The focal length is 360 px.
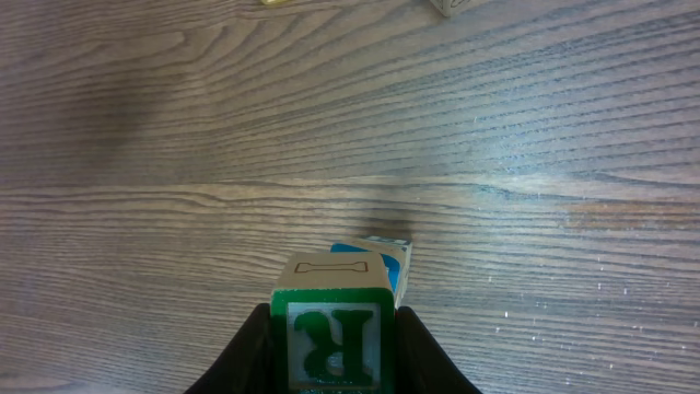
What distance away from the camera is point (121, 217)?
11.21 inches

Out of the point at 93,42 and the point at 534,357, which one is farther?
the point at 93,42

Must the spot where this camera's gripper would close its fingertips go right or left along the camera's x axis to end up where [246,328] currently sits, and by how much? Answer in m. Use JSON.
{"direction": "left", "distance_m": 0.021}

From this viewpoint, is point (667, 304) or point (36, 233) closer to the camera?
point (667, 304)

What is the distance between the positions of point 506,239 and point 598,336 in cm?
7.2

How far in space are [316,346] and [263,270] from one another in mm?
181

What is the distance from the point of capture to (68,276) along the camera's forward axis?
0.296m

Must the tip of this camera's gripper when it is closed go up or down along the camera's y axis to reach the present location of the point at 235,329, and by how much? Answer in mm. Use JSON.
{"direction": "down", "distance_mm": 62}

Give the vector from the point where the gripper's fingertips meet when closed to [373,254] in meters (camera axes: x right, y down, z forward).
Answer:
(0.008, -0.017, 0.013)

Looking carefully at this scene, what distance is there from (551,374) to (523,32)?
8.10 inches

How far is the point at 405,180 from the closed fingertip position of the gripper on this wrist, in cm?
14.8

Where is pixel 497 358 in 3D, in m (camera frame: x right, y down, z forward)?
(0.090, 0.098, 0.212)

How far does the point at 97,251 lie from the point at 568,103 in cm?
36.0

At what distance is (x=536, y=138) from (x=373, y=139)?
0.327ft

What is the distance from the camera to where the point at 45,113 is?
0.311m

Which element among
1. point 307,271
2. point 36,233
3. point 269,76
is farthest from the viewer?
point 36,233

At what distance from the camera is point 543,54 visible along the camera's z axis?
0.214 meters

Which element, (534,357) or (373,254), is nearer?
(373,254)

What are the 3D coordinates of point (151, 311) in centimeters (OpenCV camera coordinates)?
(-15.2, 9.0, 27.4)

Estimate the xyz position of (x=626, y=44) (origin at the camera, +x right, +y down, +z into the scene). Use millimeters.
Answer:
(162, -88, 204)

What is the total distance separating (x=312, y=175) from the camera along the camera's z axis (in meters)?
0.246

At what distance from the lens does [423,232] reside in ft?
0.743

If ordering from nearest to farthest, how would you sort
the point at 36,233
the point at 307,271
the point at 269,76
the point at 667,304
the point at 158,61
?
the point at 307,271 → the point at 667,304 → the point at 269,76 → the point at 158,61 → the point at 36,233

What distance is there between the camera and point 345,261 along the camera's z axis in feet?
0.333

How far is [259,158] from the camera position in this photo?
257 millimetres

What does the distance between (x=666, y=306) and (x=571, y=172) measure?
0.286 ft

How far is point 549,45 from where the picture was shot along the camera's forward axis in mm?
214
